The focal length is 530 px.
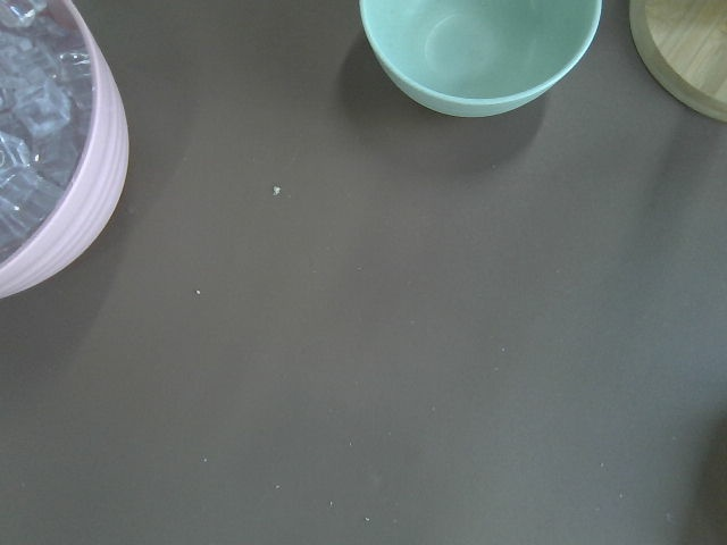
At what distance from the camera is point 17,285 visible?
271mm

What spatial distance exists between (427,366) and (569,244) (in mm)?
115

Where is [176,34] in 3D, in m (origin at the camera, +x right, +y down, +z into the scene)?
(-0.132, -0.166, 0.369)

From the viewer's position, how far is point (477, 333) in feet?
1.04

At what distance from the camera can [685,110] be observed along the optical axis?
0.33m

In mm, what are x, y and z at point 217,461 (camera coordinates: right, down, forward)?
(-88, 114, 313)

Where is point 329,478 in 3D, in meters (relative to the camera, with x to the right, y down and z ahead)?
(-0.020, 0.122, 0.307)

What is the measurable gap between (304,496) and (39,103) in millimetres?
267

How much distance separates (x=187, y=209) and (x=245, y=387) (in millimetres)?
122

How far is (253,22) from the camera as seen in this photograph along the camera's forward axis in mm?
366

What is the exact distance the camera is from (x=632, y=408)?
0.30 meters

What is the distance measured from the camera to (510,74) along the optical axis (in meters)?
0.33

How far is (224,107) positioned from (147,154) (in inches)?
2.40

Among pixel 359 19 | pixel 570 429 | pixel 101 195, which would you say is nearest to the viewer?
pixel 101 195

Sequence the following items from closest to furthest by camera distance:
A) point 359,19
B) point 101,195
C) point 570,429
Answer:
point 101,195
point 570,429
point 359,19

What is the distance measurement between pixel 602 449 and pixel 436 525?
10.4 centimetres

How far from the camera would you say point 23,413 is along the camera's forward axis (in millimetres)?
327

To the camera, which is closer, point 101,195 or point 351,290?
point 101,195

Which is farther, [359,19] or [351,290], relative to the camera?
[359,19]

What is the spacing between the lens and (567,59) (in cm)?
28.9

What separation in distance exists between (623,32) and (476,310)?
0.692 feet

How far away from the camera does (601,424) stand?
0.30 m
